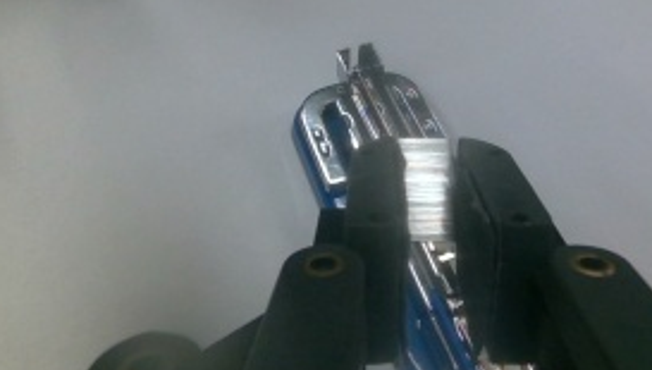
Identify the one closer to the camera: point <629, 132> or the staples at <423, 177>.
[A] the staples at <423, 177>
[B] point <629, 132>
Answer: A
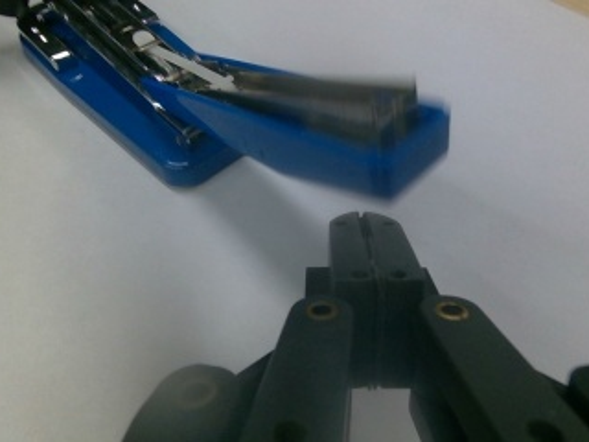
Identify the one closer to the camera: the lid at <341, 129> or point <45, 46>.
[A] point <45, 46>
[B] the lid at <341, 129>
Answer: B
